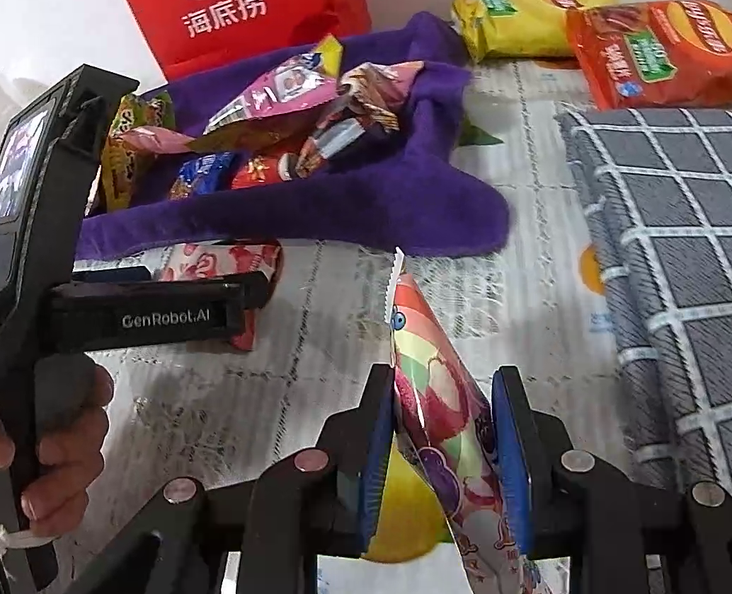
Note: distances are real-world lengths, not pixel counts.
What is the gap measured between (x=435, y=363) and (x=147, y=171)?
13.76 inches

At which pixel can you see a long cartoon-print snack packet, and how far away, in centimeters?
(457, 445), 10.0 centimeters

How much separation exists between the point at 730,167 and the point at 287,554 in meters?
0.27

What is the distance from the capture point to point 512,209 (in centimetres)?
23.0

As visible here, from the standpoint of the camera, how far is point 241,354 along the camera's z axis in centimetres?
22.2

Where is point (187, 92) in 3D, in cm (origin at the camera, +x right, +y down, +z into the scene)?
(-19.5, -20.6, 39.4)

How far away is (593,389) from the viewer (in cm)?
16.3

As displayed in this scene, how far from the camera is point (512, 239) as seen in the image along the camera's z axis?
0.22 metres

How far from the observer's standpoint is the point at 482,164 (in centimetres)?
25.8

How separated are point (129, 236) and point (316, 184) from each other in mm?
152

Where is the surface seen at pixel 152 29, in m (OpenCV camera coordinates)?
(-0.243, -0.272, 0.360)

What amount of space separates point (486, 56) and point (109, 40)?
54.6 cm

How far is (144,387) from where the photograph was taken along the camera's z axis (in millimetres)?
226

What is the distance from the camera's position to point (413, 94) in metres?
0.26

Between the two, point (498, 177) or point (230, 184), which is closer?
point (498, 177)

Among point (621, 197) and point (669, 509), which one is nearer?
point (669, 509)

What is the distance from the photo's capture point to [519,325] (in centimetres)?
19.0

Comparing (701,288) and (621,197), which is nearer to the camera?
(701,288)
